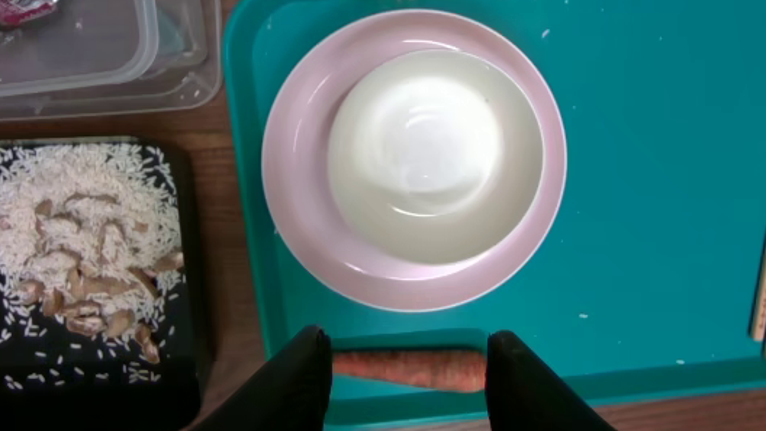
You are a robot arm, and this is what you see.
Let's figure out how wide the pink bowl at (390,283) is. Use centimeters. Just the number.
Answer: 18.6
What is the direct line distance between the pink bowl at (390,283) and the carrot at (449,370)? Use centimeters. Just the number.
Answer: 7.0
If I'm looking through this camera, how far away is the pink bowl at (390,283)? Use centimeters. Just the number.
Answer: 31.1
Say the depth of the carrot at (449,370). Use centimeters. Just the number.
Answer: 31.3
